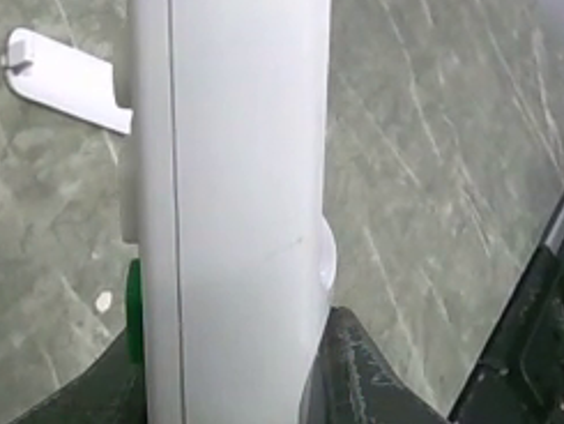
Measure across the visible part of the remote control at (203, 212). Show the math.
Physical size ≈ 1.7 cm
Endpoints: (132, 212), (321, 212)
Apparent size = 321 − 132 = 189 px
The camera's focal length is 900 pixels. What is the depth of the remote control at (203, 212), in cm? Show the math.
Distance from the camera = focal length × physical size / apparent size = 900 × 1.7 / 189 = 8.1 cm
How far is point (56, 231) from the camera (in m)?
0.281
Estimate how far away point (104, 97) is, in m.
0.315
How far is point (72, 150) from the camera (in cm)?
29.9
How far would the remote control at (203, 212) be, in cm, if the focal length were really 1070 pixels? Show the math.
Distance from the camera = focal length × physical size / apparent size = 1070 × 1.7 / 189 = 9.6 cm
